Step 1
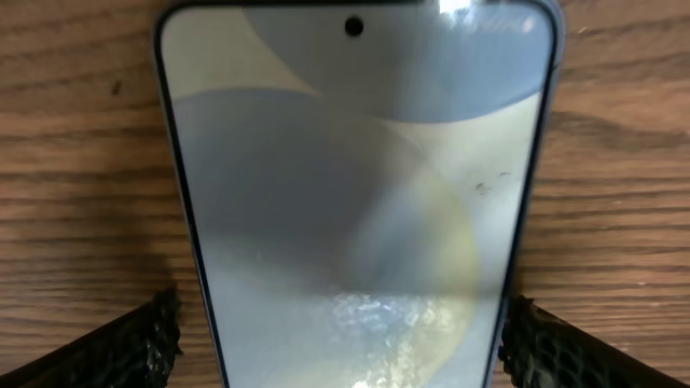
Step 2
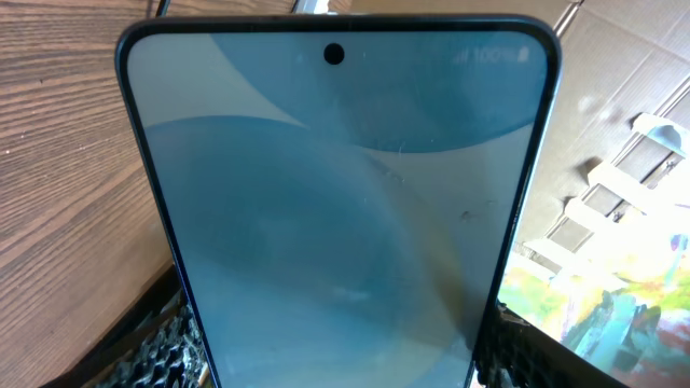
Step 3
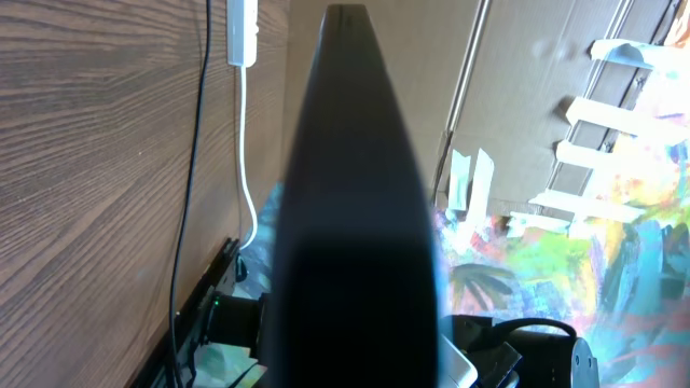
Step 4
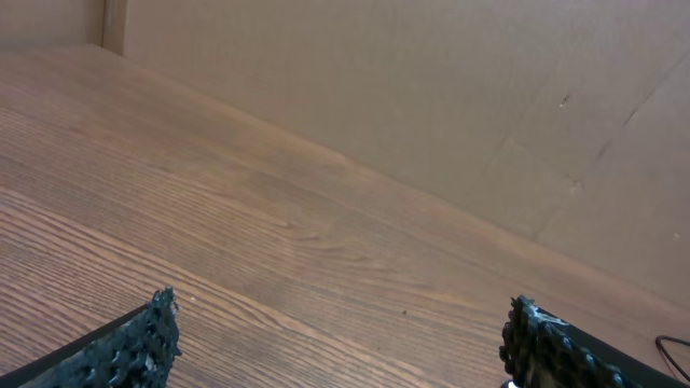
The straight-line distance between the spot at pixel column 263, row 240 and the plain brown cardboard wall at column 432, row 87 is 36.3 cm.
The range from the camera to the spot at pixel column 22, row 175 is 31.7 cm.
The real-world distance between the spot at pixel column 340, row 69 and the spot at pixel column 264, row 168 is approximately 21.0 cm.
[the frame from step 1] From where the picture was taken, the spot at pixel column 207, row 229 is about 7.9 cm away.
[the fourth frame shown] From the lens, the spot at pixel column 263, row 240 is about 36.5 cm away.
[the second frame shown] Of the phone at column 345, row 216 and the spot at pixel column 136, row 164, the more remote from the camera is the spot at pixel column 136, row 164.
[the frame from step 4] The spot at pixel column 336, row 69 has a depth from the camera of 56.5 cm.
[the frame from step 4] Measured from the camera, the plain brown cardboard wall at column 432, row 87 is 55.2 cm away.
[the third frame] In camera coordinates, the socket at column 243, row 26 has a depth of 45.6 cm.
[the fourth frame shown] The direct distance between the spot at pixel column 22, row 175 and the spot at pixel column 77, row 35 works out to 40.1 cm.
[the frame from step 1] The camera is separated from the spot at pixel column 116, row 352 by 7.3 cm.
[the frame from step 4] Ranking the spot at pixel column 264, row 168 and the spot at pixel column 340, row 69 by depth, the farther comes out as the spot at pixel column 340, row 69.
